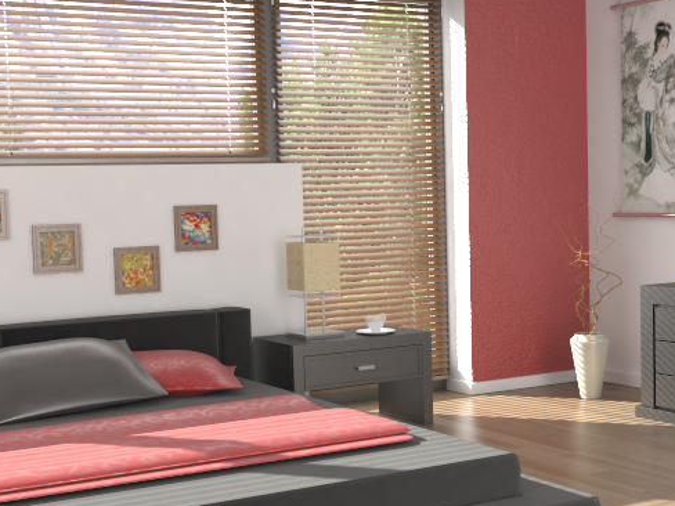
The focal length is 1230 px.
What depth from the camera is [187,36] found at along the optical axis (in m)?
5.69

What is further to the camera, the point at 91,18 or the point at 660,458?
the point at 91,18

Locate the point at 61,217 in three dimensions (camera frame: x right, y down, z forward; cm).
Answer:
(-114, -14, 515)

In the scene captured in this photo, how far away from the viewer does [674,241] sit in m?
6.09

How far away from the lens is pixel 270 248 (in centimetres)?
561

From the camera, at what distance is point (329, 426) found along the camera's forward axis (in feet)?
12.1

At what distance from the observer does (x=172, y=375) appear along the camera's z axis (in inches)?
182

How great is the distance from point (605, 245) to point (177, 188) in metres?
2.44

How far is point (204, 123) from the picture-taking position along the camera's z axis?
573cm

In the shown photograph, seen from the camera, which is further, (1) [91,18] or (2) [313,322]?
(2) [313,322]

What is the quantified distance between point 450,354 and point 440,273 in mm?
444

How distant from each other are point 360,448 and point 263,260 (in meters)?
2.11

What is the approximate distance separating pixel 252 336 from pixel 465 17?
1985mm

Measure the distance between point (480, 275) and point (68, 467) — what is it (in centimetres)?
342

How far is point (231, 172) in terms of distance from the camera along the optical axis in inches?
217

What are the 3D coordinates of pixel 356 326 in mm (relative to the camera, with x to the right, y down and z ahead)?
(95, 373, 6164)

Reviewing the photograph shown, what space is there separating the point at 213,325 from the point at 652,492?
2032 mm

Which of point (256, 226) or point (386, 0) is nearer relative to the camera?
point (256, 226)

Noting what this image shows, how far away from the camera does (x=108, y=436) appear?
378 cm

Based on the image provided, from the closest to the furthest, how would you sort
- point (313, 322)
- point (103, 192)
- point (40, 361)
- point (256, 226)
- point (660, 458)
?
point (40, 361)
point (660, 458)
point (103, 192)
point (256, 226)
point (313, 322)

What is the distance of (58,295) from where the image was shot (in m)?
5.15

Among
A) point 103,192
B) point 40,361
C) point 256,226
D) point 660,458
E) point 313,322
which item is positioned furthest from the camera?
point 313,322

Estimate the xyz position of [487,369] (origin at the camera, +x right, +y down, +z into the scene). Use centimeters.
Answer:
(78, 61, 635)
